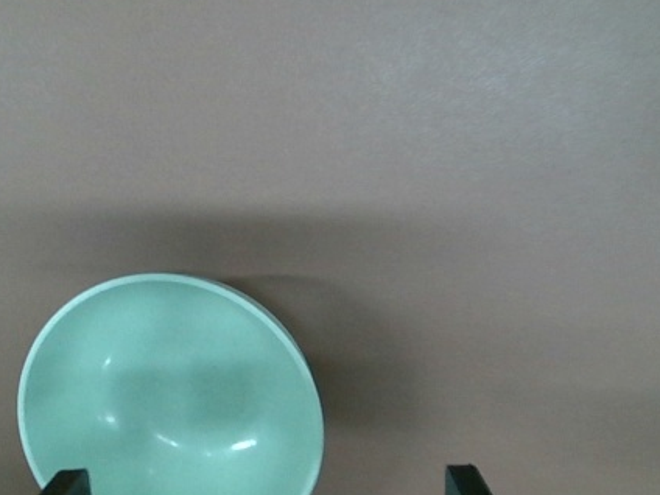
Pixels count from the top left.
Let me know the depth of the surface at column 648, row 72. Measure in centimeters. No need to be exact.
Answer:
26 cm.
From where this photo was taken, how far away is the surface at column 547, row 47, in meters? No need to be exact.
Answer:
0.27 m.
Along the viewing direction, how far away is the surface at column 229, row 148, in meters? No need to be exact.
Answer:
0.28 m.
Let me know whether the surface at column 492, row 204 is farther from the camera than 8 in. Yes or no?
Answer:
Yes.
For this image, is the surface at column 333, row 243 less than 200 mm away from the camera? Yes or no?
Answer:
No.
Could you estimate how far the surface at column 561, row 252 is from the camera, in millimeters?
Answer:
279 mm.
